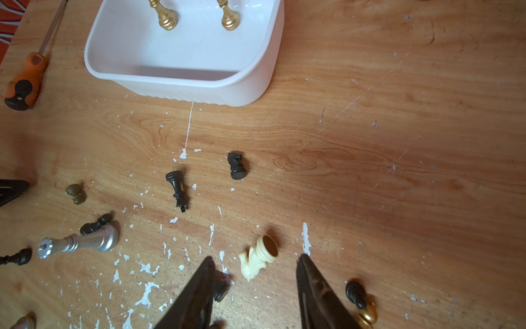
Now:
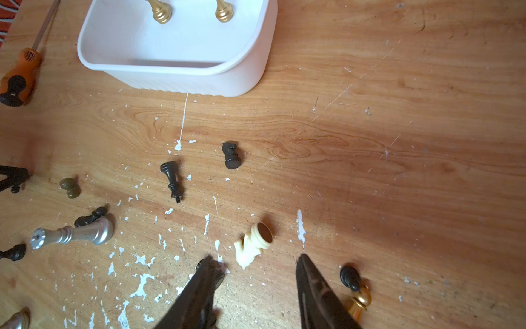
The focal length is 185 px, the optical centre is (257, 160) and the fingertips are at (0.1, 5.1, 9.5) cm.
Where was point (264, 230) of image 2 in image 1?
[269, 242]
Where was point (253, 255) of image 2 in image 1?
[258, 267]
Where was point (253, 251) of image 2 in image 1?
[258, 264]
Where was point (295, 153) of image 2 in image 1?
[301, 165]
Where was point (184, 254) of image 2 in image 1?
[189, 264]
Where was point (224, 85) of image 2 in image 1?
[230, 96]
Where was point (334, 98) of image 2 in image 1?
[341, 110]
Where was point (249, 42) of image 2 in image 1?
[257, 55]
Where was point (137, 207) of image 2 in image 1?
[142, 215]
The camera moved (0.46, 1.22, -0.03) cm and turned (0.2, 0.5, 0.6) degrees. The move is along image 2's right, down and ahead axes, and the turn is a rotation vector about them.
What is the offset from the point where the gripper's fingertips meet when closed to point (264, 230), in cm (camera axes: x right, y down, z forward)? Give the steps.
In image 1: (269, 242)
Lens distortion: small, but non-square pixels can throw off triangulation
Estimated depth ≈ 17.8 cm
Right of the camera ≈ 0.7 cm
Down from the camera ≈ 6.3 cm
From the fingertips = (right, down, depth) - fingertips = (0.7, 6.3, 17.8) - (0.1, 5.1, 9.5) = (0.6, 1.2, 8.3) cm
Would the fingertips close on that exact spot? no
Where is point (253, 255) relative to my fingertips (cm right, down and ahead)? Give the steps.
In image 1: (258, 267)
Lens distortion: small
Corrected for the turn = (258, 267) rotated by (-0.2, -0.5, -0.6) degrees = (258, 268)
Disparity in y = 268 - 255 = 13 px
Pixels from centre = 268 - 160 = 108 px
Depth = (focal length * move down - pixels from centre * move ahead) / disparity = (185 * 1.22 - 108 * (-0.03)) / 13 = (225.7 - (-3.24)) / 13 = 228.94 / 13 = 17.6 cm
Right of the camera ≈ -0.3 cm
Down from the camera ≈ 8.4 cm
From the fingertips = (right, down, depth) - fingertips = (-0.3, 8.4, 17.6) - (0.1, 5.1, 9.5) = (-0.4, 3.3, 8.1) cm
Would the fingertips close on that exact spot? no
